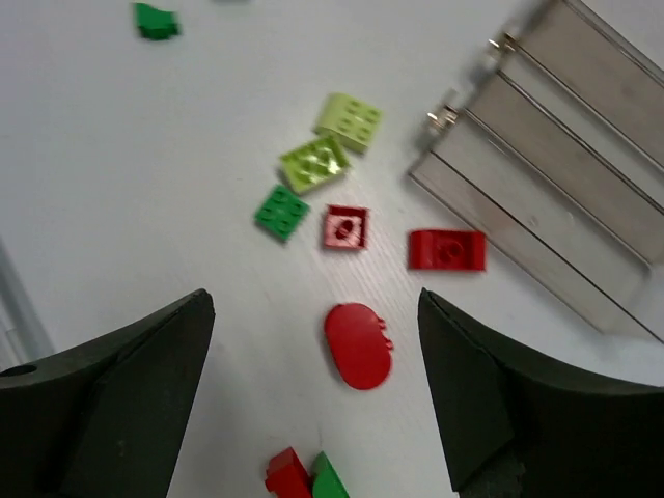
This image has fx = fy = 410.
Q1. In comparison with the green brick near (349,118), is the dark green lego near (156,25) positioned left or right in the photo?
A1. left

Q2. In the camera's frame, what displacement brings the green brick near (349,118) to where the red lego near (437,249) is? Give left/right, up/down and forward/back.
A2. 0.070 m to the right, 0.101 m down and 0.007 m forward

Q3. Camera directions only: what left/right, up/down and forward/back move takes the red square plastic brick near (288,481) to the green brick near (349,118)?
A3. 0.043 m to the right, 0.261 m up and 0.037 m forward

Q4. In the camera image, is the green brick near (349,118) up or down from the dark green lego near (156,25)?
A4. down

